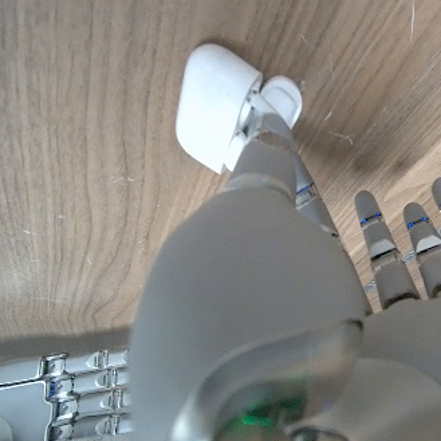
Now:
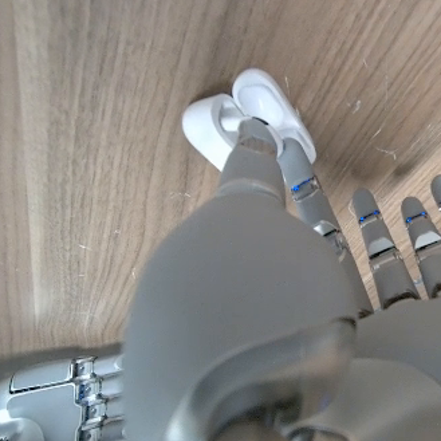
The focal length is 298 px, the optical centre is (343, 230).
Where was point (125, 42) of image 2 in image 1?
[24, 11]
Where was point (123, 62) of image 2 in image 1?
[28, 34]
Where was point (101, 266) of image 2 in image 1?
[51, 251]
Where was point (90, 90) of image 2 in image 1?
out of view
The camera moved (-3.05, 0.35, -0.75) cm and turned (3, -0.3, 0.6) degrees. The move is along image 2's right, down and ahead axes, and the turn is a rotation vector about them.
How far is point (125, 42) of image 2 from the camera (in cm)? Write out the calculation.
Same point in image 1: (24, 11)
Lens distortion: small, but non-square pixels can throw off triangulation
Estimated depth ~ 12.8 cm
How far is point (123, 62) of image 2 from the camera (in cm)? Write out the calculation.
Same point in image 1: (28, 34)
Lens distortion: small, but non-square pixels can throw off triangulation
Estimated depth ~ 13.4 cm
